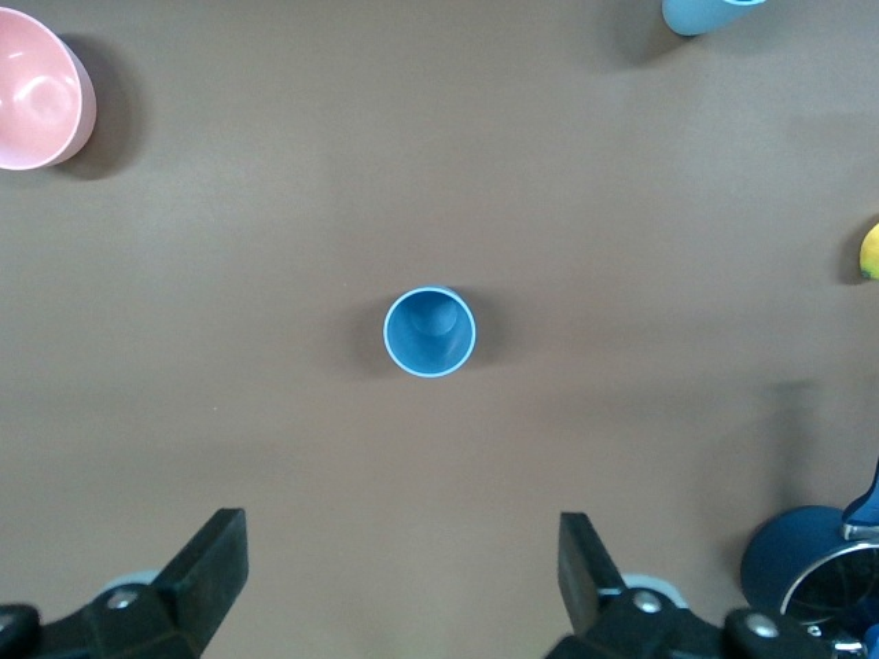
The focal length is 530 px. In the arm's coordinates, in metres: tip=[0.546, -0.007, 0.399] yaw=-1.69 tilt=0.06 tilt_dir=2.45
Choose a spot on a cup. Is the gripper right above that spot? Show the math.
Cup: pixel (429, 323)
Where the gripper would land: (441, 326)
Error right in the image ≈ -0.012 m
Error up in the image ≈ 0.004 m
Image right, in the arm's axes = (cos(yaw), sin(yaw)) = (cos(-1.69), sin(-1.69)) = (-0.119, -0.993)
Image up, in the arm's axes = (-sin(yaw), cos(yaw)) = (0.993, -0.119)
Move = error right * image right + error up * image up = -0.012 * (-0.119, -0.993) + 0.004 * (0.993, -0.119) = (0.005, 0.011) m
New position = tip + move = (0.546, -0.007) + (0.005, 0.011) = (0.551, 0.004) m
Distance to move = sqrt(0.005^2 + 0.011^2) = 0.012 m
Lined up (within 0.02 m)? 0.012 < 0.02, so yes
